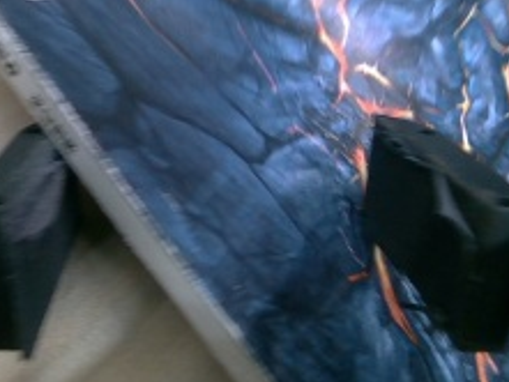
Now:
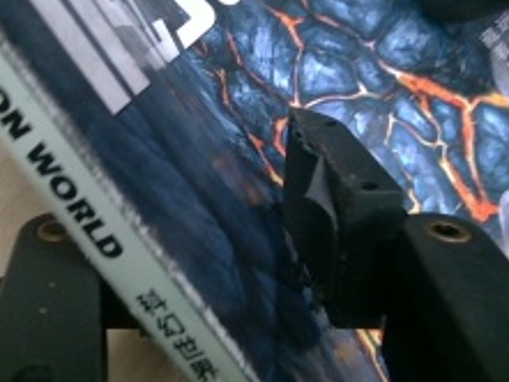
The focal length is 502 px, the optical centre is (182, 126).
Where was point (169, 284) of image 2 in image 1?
moved
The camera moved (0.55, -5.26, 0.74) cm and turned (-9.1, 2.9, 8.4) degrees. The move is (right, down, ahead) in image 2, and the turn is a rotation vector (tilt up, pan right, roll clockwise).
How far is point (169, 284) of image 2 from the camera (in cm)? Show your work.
In image 1: it moved, so can't triangulate
Depth ≈ 6.7 cm
